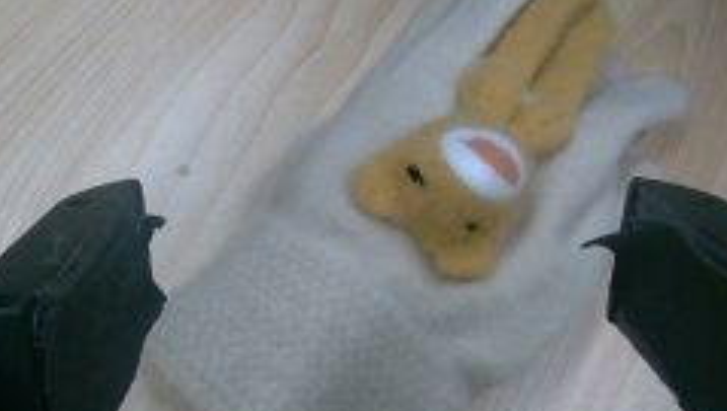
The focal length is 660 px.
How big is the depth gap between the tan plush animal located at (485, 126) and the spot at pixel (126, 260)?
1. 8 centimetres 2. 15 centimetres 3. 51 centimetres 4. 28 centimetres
1.
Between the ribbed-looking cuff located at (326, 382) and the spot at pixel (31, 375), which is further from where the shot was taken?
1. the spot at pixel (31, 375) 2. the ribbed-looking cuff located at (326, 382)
2.
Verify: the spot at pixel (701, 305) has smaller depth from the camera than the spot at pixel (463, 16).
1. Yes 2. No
1.
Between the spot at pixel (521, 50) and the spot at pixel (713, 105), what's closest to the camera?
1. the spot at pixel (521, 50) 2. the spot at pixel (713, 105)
1.
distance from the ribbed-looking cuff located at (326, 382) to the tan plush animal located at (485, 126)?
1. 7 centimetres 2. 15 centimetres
1.
